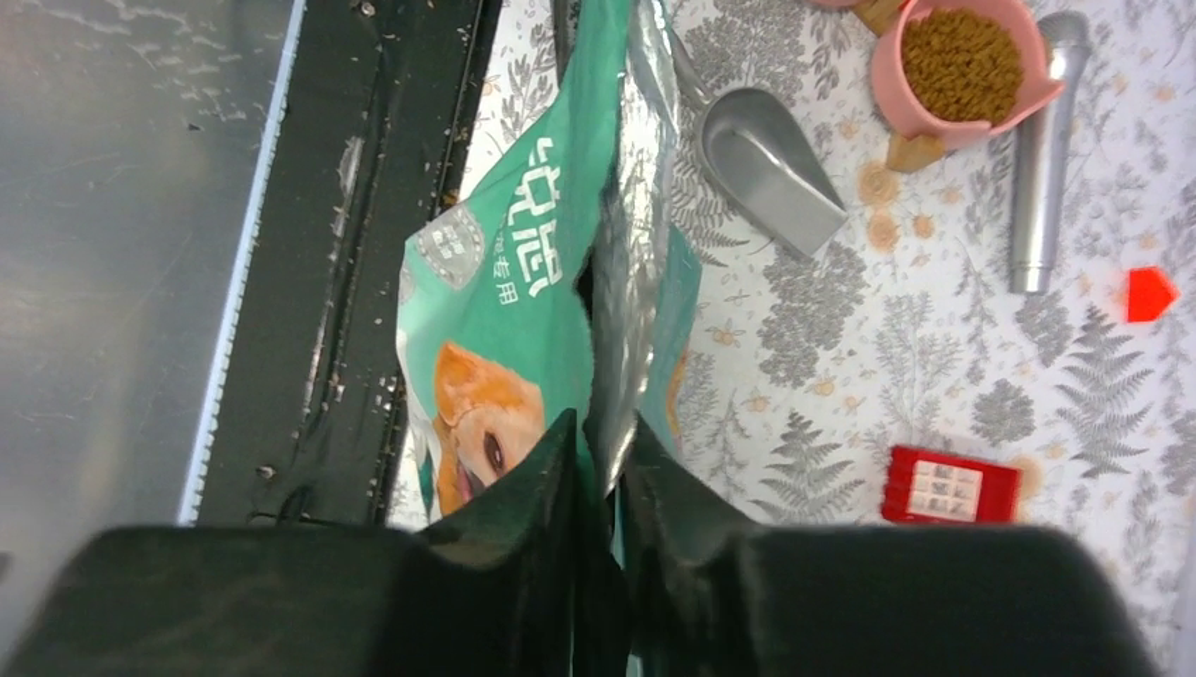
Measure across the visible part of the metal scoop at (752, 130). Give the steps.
Actual size ≈ 7.6 cm
Edges: (708, 175), (780, 103)
Size in pixels = √((780 - 708)² + (175 - 103)²) = 102 px
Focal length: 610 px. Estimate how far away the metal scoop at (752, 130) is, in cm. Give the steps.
Distance = focal length · actual size / size in pixels = 610 · 7.6 / 102 = 45.5 cm
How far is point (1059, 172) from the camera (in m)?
0.505
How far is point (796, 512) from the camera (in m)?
0.503
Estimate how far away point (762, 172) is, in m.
0.496
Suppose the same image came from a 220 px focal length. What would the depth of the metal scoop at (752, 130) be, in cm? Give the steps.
Distance = focal length · actual size / size in pixels = 220 · 7.6 / 102 = 16.4 cm
